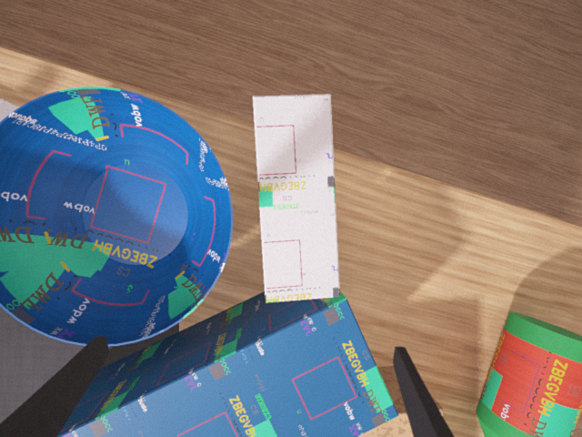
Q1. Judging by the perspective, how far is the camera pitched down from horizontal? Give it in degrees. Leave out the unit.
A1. 84

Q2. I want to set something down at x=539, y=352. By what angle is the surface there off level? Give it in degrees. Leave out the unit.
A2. 51

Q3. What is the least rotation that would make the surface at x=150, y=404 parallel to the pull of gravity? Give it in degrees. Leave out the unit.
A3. 90

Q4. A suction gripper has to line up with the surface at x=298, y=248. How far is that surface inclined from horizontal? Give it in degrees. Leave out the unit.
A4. 0

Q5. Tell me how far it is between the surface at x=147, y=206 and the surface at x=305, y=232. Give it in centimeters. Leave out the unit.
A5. 16.6

